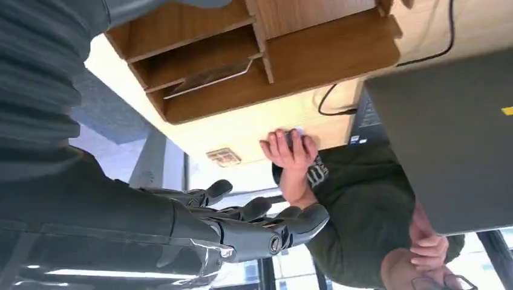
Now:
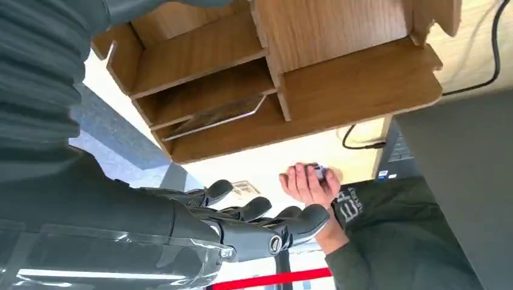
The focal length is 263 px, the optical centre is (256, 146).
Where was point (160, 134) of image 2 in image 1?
[155, 95]
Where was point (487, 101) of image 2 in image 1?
[444, 69]
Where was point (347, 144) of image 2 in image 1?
[322, 111]
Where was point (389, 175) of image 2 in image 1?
[360, 140]
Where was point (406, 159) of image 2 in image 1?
[375, 124]
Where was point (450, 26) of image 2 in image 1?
[408, 0]
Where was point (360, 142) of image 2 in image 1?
[334, 109]
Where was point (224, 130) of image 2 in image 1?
[214, 92]
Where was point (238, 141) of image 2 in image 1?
[227, 102]
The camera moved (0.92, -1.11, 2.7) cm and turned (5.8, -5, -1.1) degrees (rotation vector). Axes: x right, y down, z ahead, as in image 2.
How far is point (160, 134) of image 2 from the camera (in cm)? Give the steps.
Same point in image 1: (155, 95)
Lens distortion: small
Without the rotation = (155, 95) rotated by (-5.8, 5, 1.1) degrees = (182, 122)
Disparity in x = 182 − 160 = 22 px
Pixels from centre = 182 − 256 = -74 px
Depth = (focal length × move right − pixels from centre × move ahead) ÷ disparity = (263 × 0.92 − (-74) × 2.7) ÷ 22 = (241.96 − (-199.8)) ÷ 22 = 441.76 ÷ 22 = 20.1 cm
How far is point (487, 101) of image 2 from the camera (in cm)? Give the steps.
Same point in image 1: (444, 69)
Lens distortion: small
Without the rotation = (444, 69) rotated by (-5.8, 5, 1.1) degrees = (477, 97)
Disparity in x = 477 − 487 = -10 px
Pixels from centre = 477 − 256 = 221 px
Depth = (focal length × move right − pixels from centre × move ahead) ÷ disparity = (263 × 0.92 − 221 × 2.7) ÷ (-10) = (241.96 − 596.7) ÷ (-10) = -354.74 ÷ (-10) = 35.5 cm
